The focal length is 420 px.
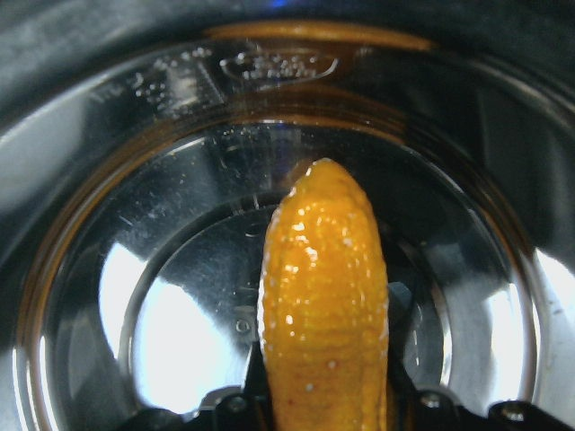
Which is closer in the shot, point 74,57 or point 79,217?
point 74,57

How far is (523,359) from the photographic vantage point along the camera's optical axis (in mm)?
164

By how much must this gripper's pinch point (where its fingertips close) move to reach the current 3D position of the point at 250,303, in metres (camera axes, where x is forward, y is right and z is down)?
(0.013, -0.029, -0.022)

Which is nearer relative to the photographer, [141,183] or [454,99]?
[454,99]

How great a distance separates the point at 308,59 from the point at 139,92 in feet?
0.191

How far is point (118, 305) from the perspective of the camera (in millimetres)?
172

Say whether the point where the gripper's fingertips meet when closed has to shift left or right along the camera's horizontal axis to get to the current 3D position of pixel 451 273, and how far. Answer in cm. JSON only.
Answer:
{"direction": "right", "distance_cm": 5.5}

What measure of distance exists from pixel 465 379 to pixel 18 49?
20.0 centimetres

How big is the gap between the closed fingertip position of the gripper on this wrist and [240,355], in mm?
36

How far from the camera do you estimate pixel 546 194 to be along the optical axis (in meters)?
0.140

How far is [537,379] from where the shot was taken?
16.1 cm

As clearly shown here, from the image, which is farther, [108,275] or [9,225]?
[108,275]

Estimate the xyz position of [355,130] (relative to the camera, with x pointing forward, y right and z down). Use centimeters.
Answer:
(15.5, 2.3, -3.1)

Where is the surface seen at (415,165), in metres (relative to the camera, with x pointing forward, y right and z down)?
(0.158, 0.046, -0.018)

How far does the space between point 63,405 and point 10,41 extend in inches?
5.42

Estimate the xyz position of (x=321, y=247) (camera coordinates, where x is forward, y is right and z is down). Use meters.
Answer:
(0.120, 0.008, 0.010)

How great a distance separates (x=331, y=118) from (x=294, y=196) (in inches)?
1.60

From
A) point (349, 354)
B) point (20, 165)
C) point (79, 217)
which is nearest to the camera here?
point (349, 354)

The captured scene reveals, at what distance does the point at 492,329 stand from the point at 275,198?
0.338 feet

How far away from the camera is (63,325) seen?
17.0 cm

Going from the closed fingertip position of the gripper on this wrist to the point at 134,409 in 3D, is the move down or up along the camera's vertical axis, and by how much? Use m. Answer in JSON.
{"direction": "down", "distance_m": 0.023}

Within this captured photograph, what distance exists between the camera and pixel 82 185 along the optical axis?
0.157 meters

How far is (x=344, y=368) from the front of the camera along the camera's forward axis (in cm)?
11.8

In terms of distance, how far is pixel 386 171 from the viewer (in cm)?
16.0

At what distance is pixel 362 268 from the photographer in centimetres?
12.2

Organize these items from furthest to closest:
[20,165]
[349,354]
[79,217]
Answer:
[79,217] → [20,165] → [349,354]

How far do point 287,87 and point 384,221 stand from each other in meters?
0.065
